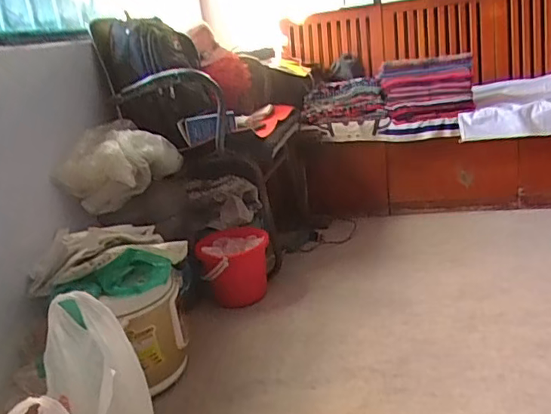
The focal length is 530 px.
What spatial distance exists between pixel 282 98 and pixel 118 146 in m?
0.819

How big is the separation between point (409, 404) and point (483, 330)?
0.331 meters

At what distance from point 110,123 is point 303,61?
106.5cm

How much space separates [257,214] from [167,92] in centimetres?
53.0

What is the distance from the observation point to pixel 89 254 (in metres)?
1.145

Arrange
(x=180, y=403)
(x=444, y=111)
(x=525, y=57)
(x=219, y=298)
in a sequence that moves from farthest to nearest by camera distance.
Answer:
(x=525, y=57), (x=444, y=111), (x=219, y=298), (x=180, y=403)

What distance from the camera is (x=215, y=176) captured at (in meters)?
1.677

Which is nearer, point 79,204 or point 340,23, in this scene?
point 79,204

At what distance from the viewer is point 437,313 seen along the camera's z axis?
136.5 centimetres

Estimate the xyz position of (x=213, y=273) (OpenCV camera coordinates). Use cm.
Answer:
(-17.8, 18.9, 151.2)

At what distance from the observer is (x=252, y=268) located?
1.516 m

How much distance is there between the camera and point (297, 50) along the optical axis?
92.69 inches

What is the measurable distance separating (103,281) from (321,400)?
0.547 m

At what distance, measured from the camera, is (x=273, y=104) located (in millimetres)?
1941

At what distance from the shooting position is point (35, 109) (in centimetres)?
130.9

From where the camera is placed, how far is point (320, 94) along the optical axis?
2.002 metres

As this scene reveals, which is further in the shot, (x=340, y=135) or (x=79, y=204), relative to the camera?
(x=340, y=135)

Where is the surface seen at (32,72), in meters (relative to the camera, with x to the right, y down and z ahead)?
(-0.606, -0.336, 1.317)

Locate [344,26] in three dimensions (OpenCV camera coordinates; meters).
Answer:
(0.301, -0.788, 2.304)

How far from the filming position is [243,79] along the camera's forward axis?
1.921 m

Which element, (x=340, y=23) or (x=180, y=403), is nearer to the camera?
(x=180, y=403)

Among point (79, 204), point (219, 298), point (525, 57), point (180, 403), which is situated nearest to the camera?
point (180, 403)

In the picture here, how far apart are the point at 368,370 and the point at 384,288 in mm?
354
